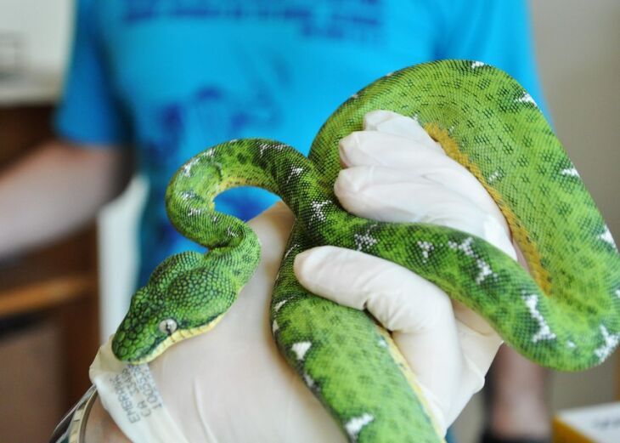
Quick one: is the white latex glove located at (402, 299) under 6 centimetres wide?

no

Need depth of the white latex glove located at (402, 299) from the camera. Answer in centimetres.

About 39.1 centimetres from the camera.

